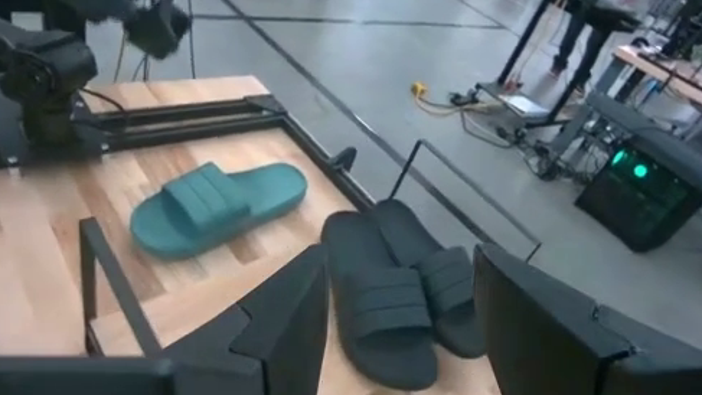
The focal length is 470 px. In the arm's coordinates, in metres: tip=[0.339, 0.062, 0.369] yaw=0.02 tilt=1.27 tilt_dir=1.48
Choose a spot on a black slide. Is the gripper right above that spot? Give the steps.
Black slide: at (379, 302)
Spot straight below the gripper: below the picture
Offset right in the picture ≈ 0.120 m
Offset up in the picture ≈ 0.231 m
Picture right, in the arm's axes = (cos(yaw), sin(yaw)) = (cos(0.02), sin(0.02)) = (1.000, 0.020)
Picture up, in the arm's axes = (-sin(yaw), cos(yaw)) = (-0.020, 1.000)
Move = offset right * picture right + offset up * picture up = 0.120 * (1.000, 0.020) + 0.231 * (-0.020, 1.000) = (0.115, 0.233) m
Goal = tip + move = (0.339, 0.062) + (0.115, 0.233) = (0.454, 0.295) m
Distance to move = sqrt(0.115^2 + 0.233^2) = 0.260 m
Lined up (within 0.02 m)? 0.260 >= 0.02, so no
